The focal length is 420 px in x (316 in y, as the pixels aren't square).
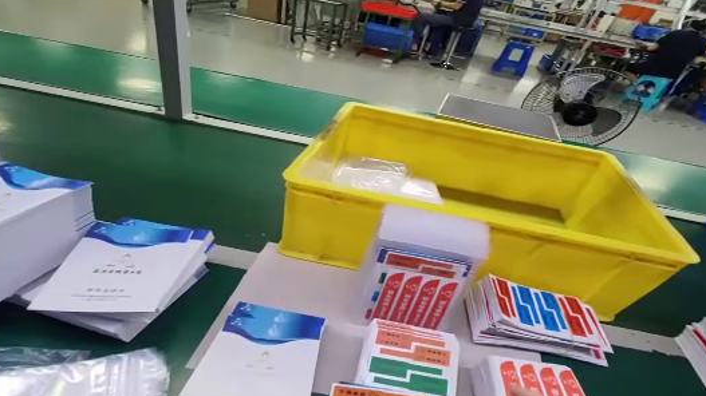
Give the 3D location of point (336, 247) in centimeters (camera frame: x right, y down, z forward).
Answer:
(-2.0, 8.4, 53.8)

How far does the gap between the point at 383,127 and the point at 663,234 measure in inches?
18.16

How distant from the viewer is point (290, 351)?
41.2 centimetres

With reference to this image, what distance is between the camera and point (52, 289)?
38.1cm

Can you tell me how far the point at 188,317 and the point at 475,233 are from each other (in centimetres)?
34.1

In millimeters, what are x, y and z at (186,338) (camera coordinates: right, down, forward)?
(-172, 193, 444)

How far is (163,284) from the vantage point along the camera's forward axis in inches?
15.68

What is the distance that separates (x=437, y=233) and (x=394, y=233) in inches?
1.75

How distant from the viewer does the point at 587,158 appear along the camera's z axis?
0.71 metres

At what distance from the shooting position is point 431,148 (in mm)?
766

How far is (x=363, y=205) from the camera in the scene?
0.48m

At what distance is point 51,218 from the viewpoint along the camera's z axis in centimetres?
40.5

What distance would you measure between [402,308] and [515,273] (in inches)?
6.54

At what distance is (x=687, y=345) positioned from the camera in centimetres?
52.1

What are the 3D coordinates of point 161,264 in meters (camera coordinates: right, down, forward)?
(-0.187, 0.086, 0.421)

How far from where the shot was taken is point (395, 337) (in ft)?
1.33
